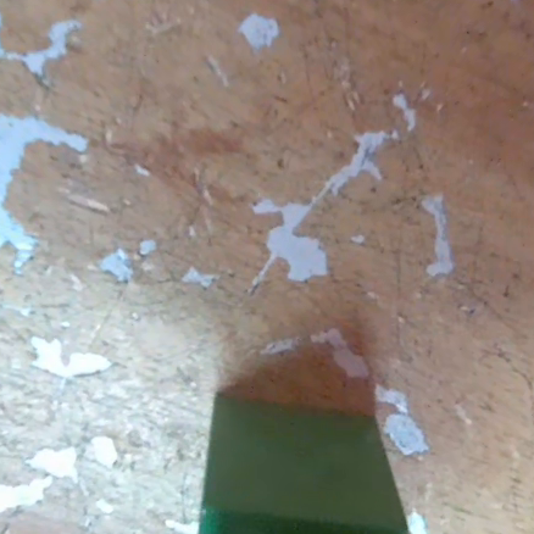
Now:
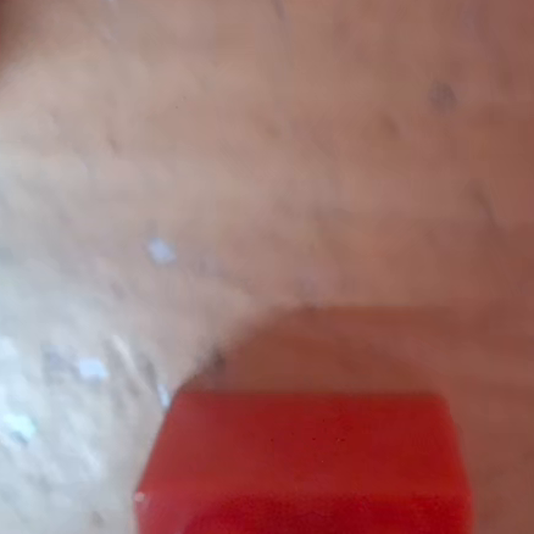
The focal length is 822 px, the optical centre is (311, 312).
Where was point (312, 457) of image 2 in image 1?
out of view
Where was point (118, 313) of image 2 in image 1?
out of view
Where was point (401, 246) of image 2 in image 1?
out of view
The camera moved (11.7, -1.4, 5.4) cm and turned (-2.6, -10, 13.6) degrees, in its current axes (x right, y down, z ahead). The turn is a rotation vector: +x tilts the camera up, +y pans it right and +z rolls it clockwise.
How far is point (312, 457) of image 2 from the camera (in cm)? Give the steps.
Match in image 1: out of view, so can't triangulate
Estimated depth ~ 8.1 cm
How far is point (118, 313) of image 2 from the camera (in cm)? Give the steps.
Match in image 1: out of view, so can't triangulate
Estimated depth ~ 9.1 cm
